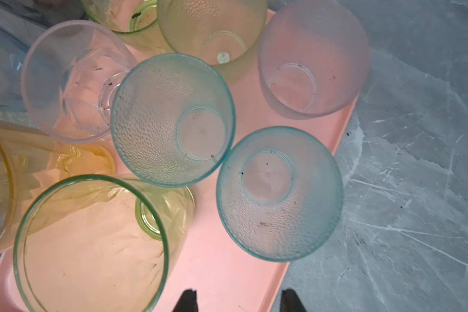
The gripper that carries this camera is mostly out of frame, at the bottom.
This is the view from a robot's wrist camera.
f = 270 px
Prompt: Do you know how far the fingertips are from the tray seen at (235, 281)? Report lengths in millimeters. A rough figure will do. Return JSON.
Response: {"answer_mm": 202}

